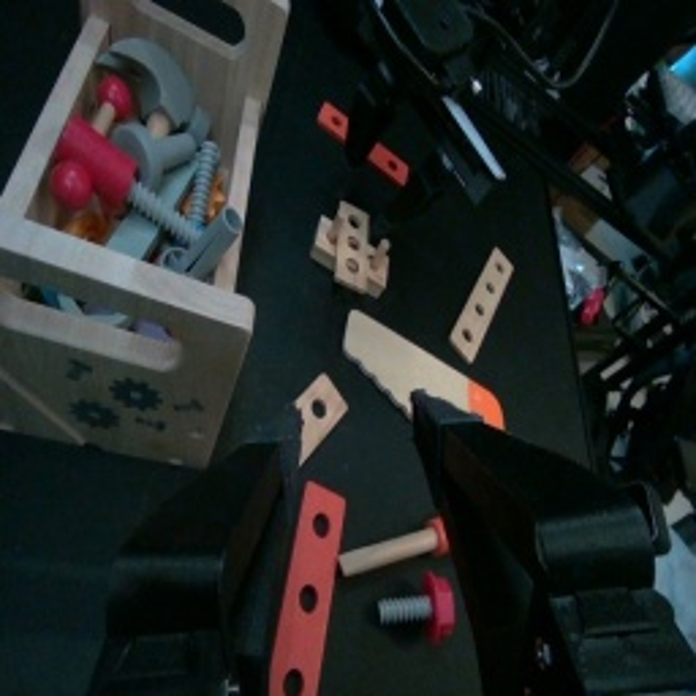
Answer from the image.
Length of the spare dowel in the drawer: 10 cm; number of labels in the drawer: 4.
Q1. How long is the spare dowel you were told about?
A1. 10 cm

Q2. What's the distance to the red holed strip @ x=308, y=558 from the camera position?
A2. 26.6 cm

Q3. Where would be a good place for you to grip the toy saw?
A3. By its coloured handle end

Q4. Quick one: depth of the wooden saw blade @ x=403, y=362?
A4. 36.3 cm

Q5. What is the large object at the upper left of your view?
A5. A wooden toy toolbox

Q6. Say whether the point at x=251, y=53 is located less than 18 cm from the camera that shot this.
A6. no

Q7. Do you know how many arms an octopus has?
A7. Eight

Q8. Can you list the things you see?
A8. I see a wooden toolbox full of toy parts, a toy saw, strips with holes, a bolt, a peg, some joined wooden pieces and black robot hardware.

